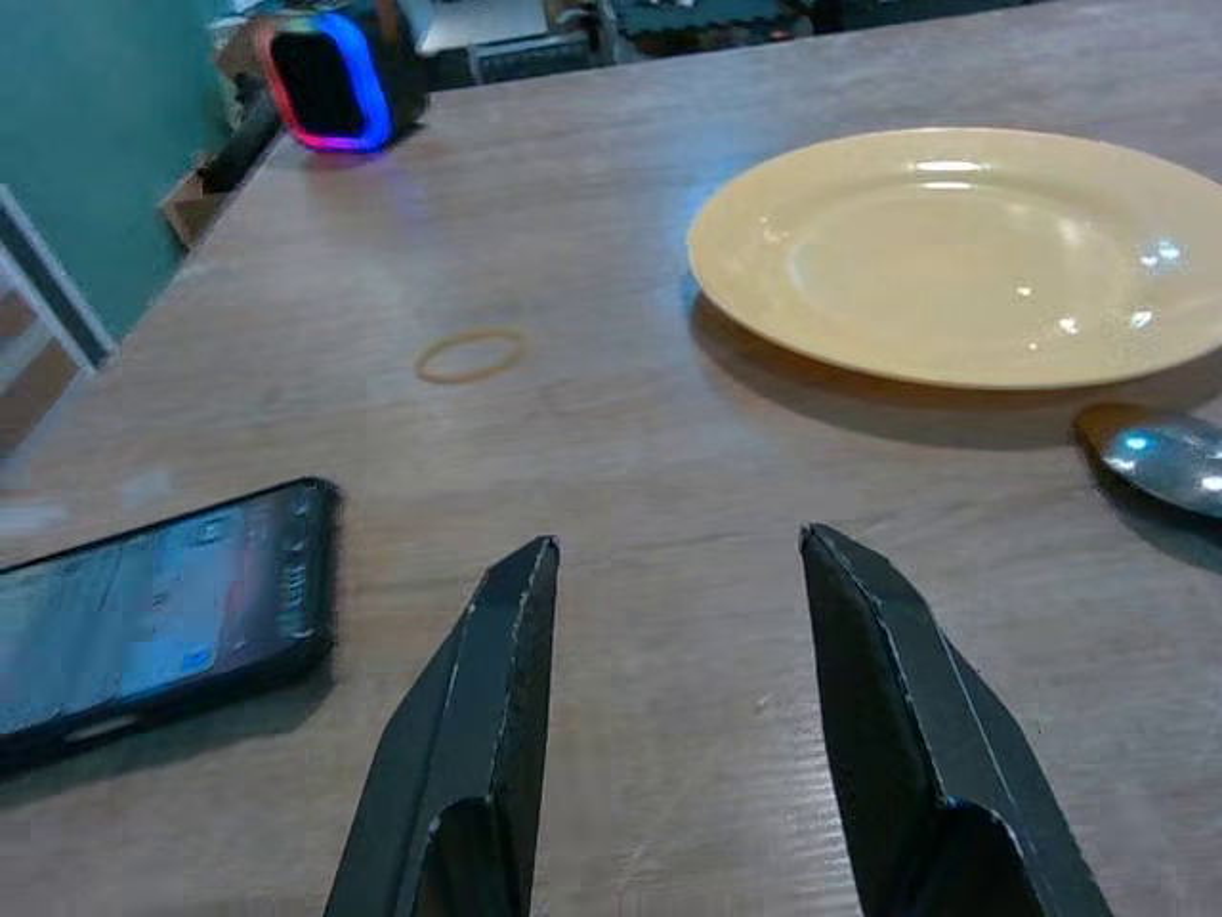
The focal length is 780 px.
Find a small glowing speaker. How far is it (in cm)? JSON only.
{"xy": [340, 65], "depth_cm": 49.6}
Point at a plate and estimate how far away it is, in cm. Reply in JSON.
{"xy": [944, 256], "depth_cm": 31.6}
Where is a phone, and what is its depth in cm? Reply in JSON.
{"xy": [138, 629], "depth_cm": 20.9}
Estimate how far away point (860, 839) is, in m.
0.079
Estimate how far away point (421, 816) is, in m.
0.065
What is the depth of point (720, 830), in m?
0.161
